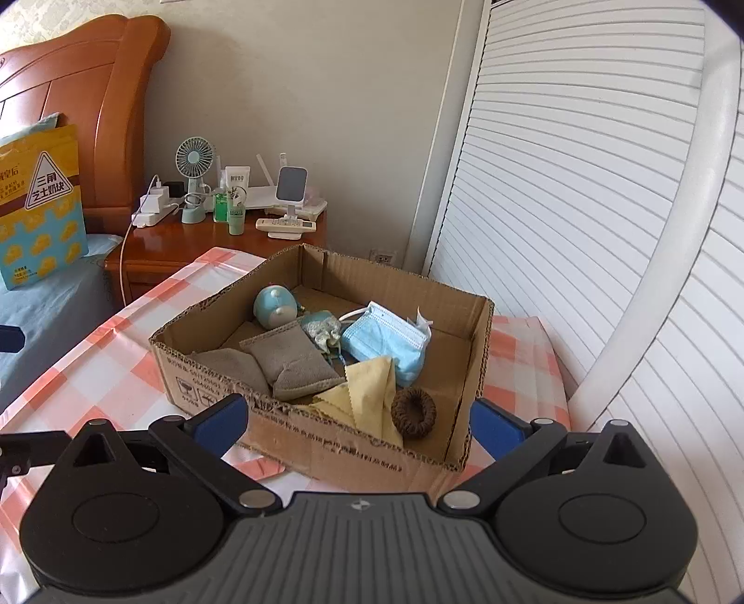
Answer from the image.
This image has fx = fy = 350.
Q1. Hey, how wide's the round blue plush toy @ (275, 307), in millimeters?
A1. 46 millimeters

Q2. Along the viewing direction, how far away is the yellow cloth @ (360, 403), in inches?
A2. 11.1 inches

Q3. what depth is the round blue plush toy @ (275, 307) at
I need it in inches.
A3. 13.7 inches

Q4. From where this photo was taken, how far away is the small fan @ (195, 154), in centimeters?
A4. 68.9 centimeters

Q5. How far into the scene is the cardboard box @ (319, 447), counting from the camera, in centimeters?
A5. 22.2 centimeters

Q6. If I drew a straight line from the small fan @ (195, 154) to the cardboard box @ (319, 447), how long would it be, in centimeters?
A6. 76.1 centimeters

